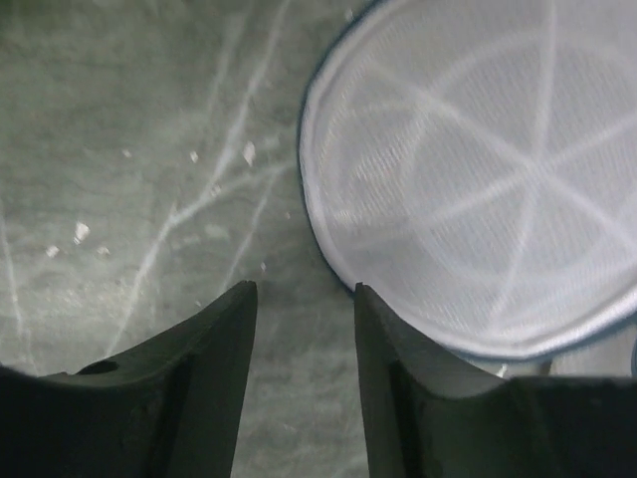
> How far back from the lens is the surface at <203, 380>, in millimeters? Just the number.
96
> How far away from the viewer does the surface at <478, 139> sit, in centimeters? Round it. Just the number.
16
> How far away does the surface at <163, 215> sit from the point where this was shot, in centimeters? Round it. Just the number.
16
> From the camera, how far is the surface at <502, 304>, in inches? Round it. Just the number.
7
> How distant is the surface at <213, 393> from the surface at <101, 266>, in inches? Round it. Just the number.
3
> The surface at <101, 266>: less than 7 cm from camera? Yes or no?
No.
